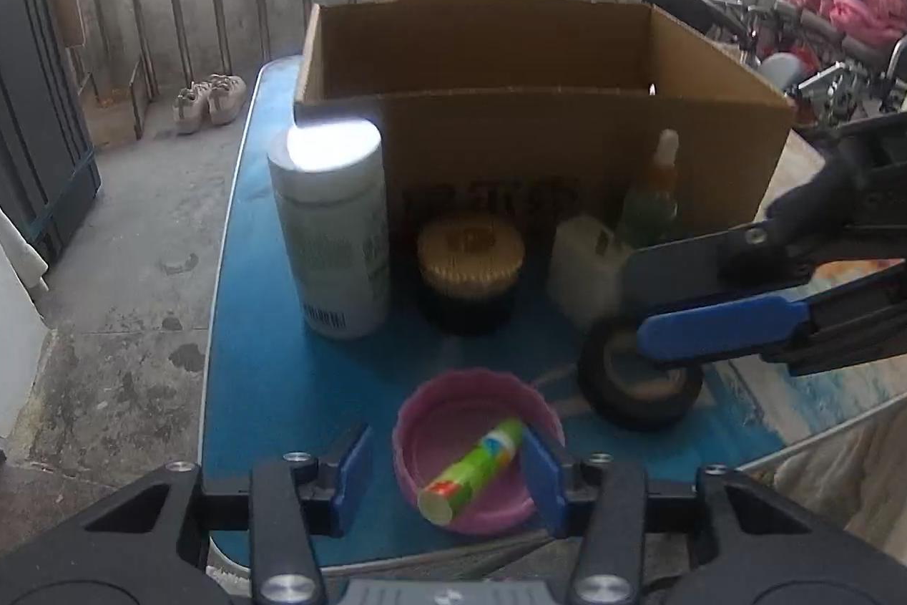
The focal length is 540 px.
1. If the black tape roll were knocked directly away from the gold-lidded jar, would it slide toward the right or left edge of the picture?
right
2. If the white canister drifted to the right in the image, would it gain clearance from the green dropper bottle near (x=649, y=192)?
no
3. Suppose the gold-lidded jar is rotated so it points at the black tape roll. Does it then point left or right in the camera's view?
right
4. If the green dropper bottle near (x=649, y=192) were moved to the other side of the white canister, which way would it travel in the picture, left or right?
left
5. After mirroring the image top-to-bottom, which would appear higher, the black tape roll or the white canister?
the black tape roll
